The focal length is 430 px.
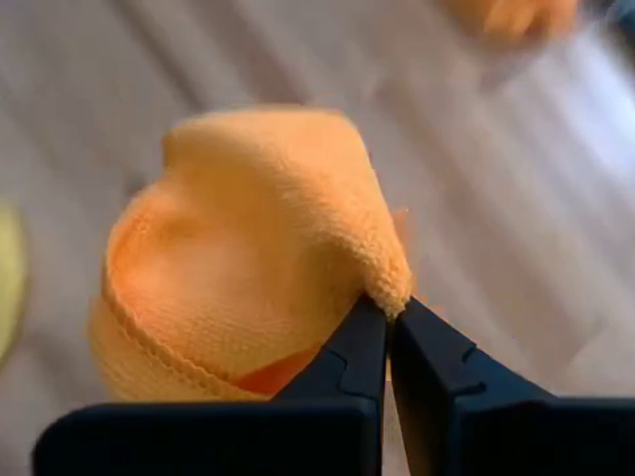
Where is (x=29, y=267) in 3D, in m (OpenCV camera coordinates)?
(-0.189, 0.020, 0.296)

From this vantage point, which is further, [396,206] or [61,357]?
[396,206]

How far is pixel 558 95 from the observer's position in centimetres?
39.1

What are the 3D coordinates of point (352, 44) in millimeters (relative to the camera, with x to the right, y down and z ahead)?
(30, -164, 362)

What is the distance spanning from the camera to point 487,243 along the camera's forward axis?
1.167 feet

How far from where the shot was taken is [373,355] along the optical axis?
0.233 ft

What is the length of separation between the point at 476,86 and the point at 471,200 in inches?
4.19

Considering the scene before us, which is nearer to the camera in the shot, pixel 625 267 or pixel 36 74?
pixel 36 74

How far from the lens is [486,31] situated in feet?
1.270

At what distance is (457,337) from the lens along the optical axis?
7.7 cm

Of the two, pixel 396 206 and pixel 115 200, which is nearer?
pixel 115 200

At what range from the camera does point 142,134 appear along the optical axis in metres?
0.322

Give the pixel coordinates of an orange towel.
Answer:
(250, 251)

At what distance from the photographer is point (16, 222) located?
0.980ft

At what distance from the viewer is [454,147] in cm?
36.4

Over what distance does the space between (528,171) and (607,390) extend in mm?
205

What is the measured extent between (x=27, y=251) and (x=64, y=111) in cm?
10.1

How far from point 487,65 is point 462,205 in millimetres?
137
